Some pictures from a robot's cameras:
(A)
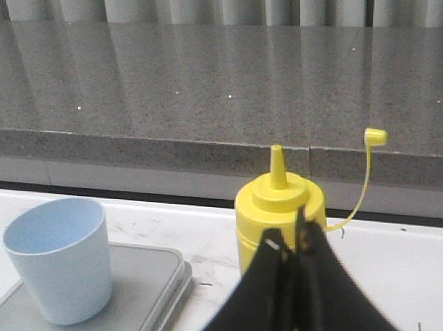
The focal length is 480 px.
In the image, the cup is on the left.
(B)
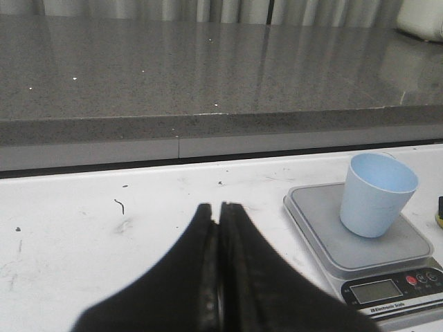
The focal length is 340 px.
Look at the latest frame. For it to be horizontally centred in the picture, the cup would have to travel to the left.
